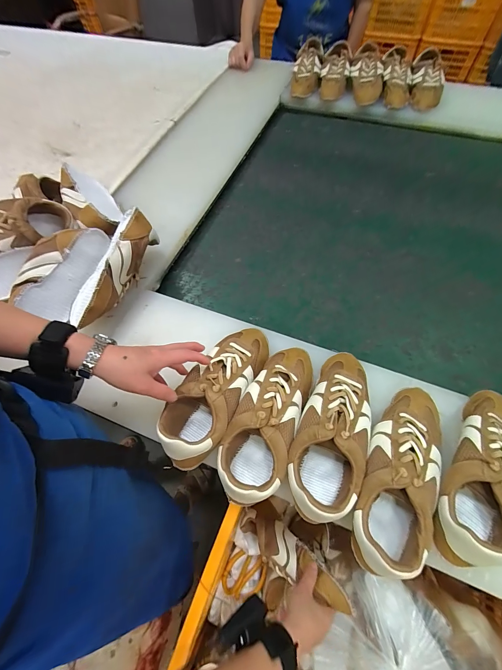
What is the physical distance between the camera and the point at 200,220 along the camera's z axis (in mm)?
695

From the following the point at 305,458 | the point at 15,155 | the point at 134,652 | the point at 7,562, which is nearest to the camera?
the point at 7,562

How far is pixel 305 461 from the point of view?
15.89 inches

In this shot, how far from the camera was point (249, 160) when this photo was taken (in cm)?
83.9

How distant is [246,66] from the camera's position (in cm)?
103.5

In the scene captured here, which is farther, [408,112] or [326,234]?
[408,112]

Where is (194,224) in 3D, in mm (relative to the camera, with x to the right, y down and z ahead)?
(-135, -265, 686)

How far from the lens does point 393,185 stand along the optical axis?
2.523 ft

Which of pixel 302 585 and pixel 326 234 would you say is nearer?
pixel 302 585

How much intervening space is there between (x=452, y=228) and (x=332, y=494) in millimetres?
697

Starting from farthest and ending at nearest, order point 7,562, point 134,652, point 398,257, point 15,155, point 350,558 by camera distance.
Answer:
1. point 15,155
2. point 398,257
3. point 350,558
4. point 134,652
5. point 7,562

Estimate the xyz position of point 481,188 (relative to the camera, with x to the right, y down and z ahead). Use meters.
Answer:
(0.636, -0.403, 0.784)

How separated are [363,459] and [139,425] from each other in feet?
1.130

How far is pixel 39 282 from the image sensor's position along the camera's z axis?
0.504m

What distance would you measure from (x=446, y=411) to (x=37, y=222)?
83.1cm

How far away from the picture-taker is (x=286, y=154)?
0.851m

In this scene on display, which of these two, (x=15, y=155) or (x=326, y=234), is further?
(x=15, y=155)

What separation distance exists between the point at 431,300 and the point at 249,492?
535 millimetres

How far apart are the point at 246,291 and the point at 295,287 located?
0.109m

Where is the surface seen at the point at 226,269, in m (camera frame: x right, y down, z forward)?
(-0.056, -0.151, 0.654)

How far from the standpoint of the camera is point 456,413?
43.6 centimetres

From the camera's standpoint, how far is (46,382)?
1.093 ft

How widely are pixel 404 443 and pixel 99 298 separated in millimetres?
509
